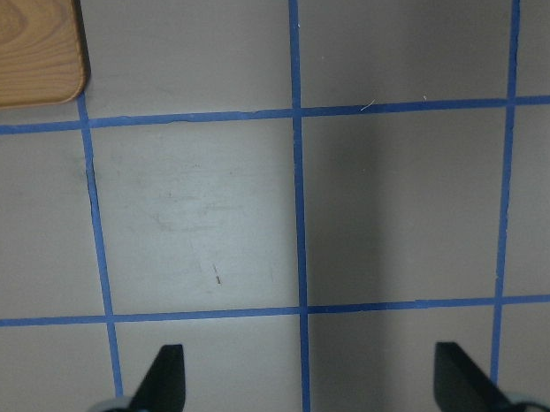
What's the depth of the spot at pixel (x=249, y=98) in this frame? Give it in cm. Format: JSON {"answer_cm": 45.8}
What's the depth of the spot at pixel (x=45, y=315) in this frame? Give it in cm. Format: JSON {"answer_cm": 51.0}
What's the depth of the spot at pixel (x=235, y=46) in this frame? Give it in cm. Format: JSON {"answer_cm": 44.7}
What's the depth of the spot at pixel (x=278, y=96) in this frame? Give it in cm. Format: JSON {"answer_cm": 45.8}
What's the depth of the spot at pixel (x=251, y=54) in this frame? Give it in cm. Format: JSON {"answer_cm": 44.9}
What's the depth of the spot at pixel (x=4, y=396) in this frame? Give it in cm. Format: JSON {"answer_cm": 53.3}
